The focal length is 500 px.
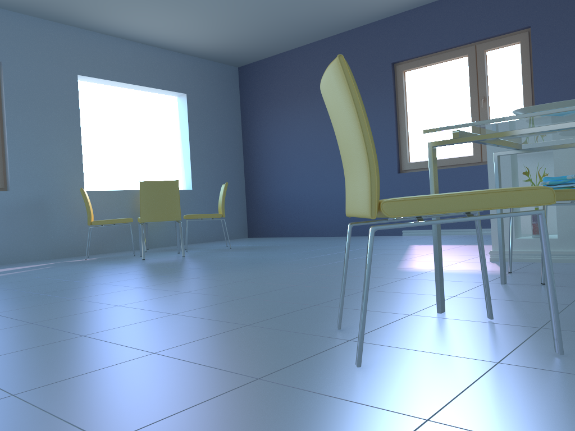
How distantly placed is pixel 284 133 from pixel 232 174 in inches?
39.1

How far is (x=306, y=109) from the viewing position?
6501mm

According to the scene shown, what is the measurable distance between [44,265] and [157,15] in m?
2.80

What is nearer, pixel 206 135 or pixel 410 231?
pixel 410 231

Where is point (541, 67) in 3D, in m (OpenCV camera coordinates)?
(2.38, -1.39, 4.67)

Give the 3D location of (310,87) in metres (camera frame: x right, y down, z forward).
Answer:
(0.29, -1.65, 6.44)

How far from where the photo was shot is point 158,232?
614 centimetres

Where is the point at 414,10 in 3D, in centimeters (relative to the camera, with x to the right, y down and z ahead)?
(140, -225, 546)

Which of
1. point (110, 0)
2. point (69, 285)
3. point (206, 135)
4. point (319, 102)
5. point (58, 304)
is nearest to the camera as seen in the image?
point (58, 304)

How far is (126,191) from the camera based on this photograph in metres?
5.83

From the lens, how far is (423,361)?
1.13m

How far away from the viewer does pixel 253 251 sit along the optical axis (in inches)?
182

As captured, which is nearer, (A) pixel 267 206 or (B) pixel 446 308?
(B) pixel 446 308

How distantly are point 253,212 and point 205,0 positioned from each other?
122 inches

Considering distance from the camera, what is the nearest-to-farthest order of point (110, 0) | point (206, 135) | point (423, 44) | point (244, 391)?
point (244, 391) < point (110, 0) < point (423, 44) < point (206, 135)

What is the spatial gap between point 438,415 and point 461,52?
5.05 meters

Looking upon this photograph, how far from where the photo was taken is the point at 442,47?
17.3 ft

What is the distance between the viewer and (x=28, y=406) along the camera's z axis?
99 cm

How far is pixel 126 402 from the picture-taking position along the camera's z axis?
3.22ft

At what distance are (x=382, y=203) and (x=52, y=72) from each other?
16.8ft

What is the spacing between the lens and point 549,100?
4633 millimetres

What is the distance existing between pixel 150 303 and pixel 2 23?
13.7 ft

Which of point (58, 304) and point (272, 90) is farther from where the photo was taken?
point (272, 90)
